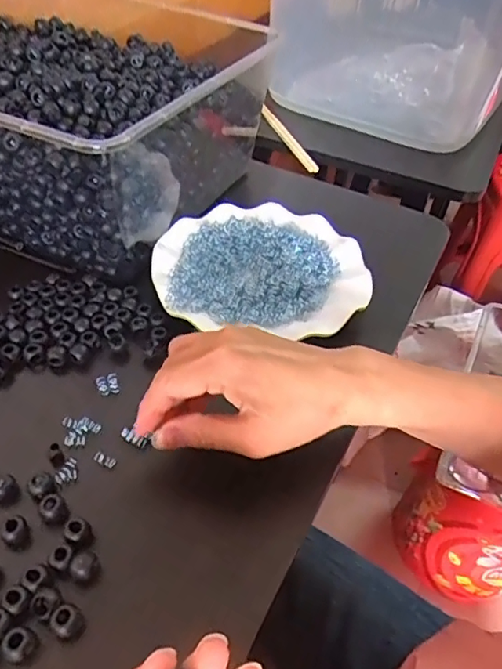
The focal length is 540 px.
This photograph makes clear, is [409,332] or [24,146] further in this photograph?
[409,332]

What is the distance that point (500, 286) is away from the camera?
151.6 centimetres

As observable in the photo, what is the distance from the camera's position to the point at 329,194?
0.627 metres

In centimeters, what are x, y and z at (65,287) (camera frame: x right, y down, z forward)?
(-15.9, -4.1, 45.8)

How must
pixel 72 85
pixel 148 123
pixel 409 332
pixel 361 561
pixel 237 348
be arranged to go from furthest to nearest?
pixel 409 332
pixel 361 561
pixel 72 85
pixel 148 123
pixel 237 348

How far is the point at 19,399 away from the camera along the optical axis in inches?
15.57

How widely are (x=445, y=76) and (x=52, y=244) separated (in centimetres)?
52.1

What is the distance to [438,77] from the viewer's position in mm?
671

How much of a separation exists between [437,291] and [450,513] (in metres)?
0.484

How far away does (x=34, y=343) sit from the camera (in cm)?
41.1

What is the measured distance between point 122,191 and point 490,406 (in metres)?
0.309

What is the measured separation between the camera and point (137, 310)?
1.445 feet

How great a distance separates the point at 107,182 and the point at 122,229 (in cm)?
4.2

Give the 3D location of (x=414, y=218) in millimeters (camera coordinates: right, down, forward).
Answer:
(182, -130, 596)

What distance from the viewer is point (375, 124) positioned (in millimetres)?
696

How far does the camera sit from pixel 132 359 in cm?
42.1

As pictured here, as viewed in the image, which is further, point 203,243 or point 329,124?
point 329,124

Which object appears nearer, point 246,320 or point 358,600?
point 246,320

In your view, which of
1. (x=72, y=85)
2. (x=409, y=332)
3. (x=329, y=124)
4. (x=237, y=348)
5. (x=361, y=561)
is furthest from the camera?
(x=409, y=332)

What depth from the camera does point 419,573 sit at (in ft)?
3.439

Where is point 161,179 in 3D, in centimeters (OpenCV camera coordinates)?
(-7.6, -13.4, 45.9)

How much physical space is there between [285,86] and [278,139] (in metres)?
0.144

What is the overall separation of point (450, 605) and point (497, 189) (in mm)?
875
